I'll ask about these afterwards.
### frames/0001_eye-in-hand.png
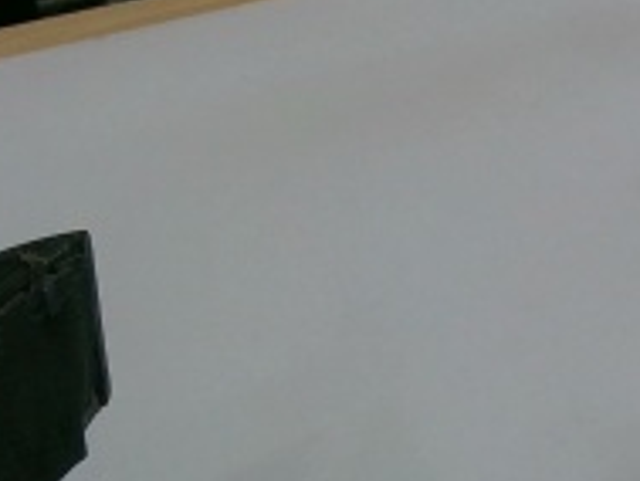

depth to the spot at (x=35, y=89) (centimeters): 37
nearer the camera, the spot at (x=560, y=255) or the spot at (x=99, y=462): spot at (x=99, y=462)
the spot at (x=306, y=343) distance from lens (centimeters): 22
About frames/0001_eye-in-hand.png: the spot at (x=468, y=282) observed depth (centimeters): 24
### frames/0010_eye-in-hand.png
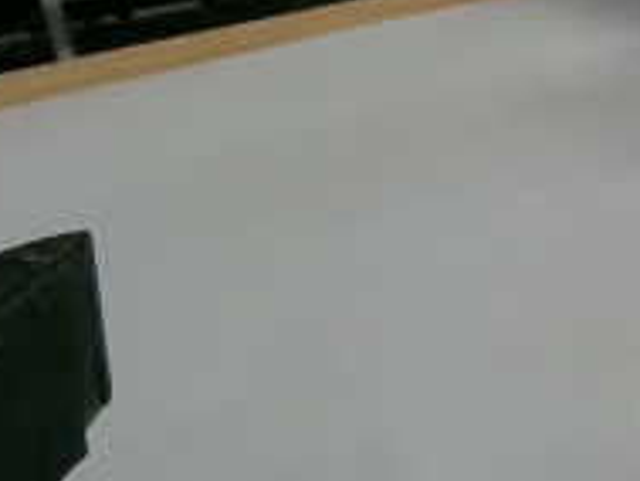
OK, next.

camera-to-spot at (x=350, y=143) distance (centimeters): 36
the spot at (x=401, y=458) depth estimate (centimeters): 21
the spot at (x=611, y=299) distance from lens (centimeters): 26
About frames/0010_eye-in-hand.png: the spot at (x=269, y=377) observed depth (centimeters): 24
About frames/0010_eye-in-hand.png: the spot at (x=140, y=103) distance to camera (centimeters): 40
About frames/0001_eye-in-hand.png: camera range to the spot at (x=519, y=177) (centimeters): 28
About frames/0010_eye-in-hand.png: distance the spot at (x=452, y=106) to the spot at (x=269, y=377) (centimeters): 20
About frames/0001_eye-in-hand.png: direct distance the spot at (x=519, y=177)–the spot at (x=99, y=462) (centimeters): 18
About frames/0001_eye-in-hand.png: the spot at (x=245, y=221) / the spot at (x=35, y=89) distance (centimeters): 16
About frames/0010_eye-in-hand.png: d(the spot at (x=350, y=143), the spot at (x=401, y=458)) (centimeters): 18
